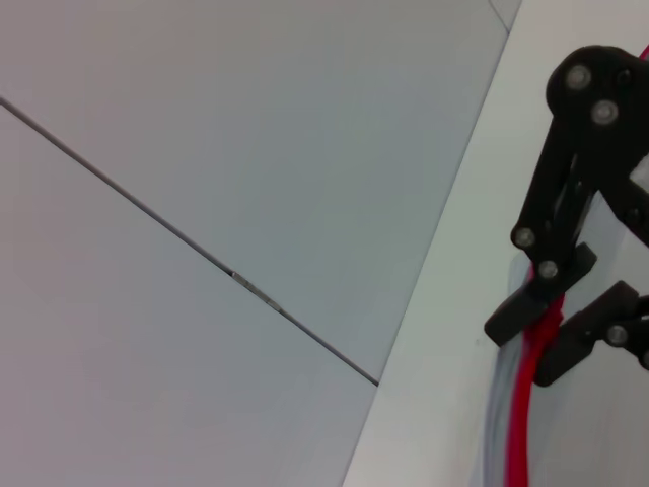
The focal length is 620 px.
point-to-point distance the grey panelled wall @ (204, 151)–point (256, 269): 0.09 m
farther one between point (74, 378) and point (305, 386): Point (305, 386)
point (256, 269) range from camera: 0.42 m
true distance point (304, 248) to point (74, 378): 0.18 m
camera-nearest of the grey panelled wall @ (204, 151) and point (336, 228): The grey panelled wall @ (204, 151)
